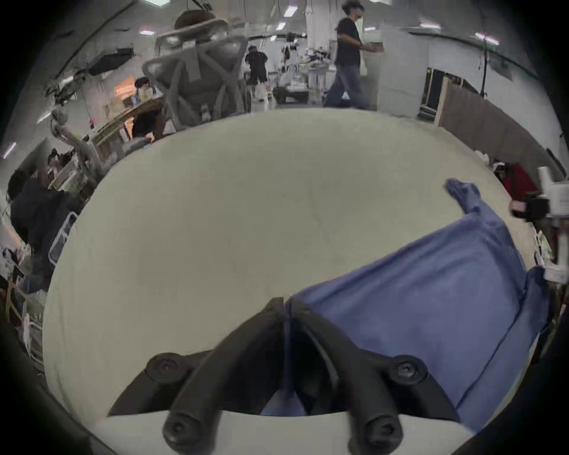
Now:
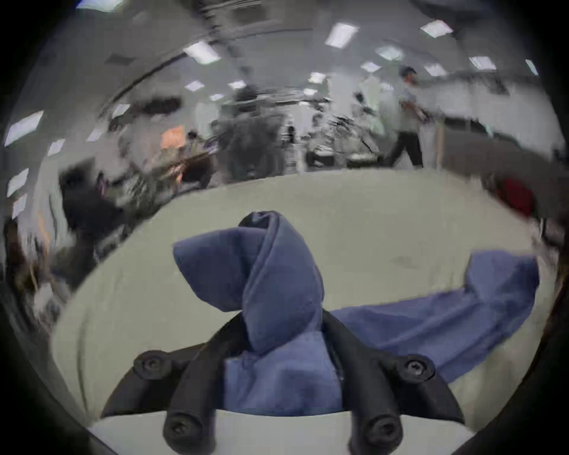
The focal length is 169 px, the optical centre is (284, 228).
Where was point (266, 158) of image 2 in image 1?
[223, 95]
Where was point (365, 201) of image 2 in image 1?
[370, 159]
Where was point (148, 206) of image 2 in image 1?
[96, 176]
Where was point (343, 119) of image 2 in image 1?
[319, 52]
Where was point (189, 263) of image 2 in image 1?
moved
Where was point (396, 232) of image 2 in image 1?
[429, 230]
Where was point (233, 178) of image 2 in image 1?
[181, 124]
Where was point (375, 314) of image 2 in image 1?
moved
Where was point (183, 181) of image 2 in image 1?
[134, 137]
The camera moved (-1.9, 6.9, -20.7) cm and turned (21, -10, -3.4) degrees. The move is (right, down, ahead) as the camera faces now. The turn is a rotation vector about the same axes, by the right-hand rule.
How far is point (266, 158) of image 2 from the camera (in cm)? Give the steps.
Same point in image 1: (223, 95)
Lens distortion: too large to triangulate
Depth by eye ≈ 117.7 cm
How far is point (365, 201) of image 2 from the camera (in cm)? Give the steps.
Same point in image 1: (370, 159)
Lens distortion: too large to triangulate
Depth by eye ≈ 52.6 cm
